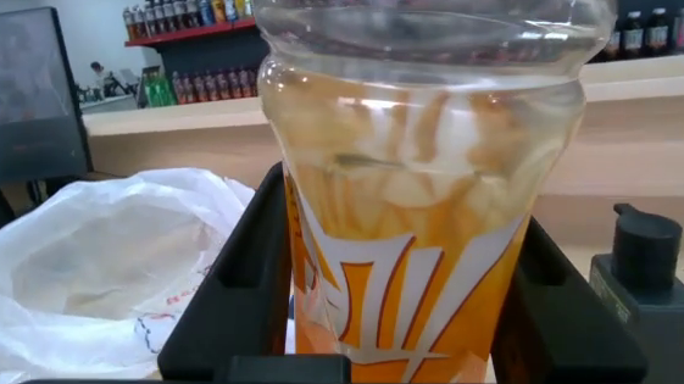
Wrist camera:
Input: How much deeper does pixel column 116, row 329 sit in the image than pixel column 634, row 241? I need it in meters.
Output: 0.167 meters.
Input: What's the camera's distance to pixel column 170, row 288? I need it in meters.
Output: 0.502 meters.
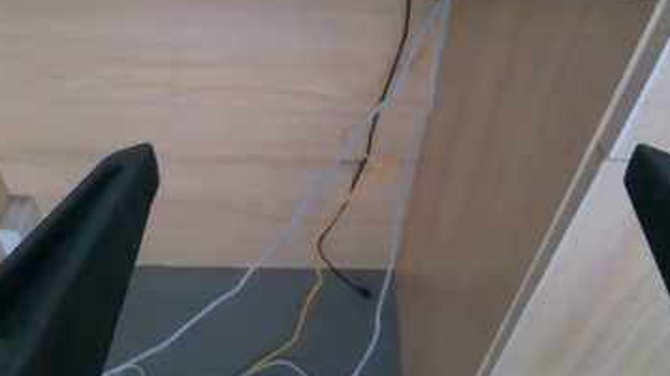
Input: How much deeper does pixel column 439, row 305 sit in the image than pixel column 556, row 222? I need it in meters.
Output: 0.379 meters.
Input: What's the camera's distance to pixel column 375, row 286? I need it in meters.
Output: 1.252 meters.
